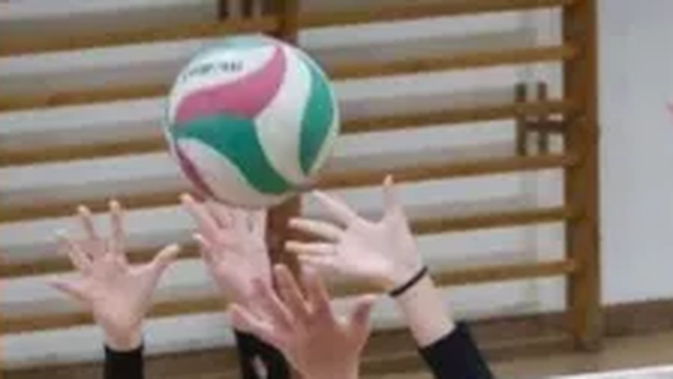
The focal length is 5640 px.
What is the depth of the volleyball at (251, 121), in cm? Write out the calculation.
Opposite edges: (164, 123), (339, 123)
Real size ≈ 28.2 cm
Size in the image = 339 - 164 = 175 px
Depth = focal length · real size / size in the image = 5640 · 28.2 / 175 = 908.8 cm
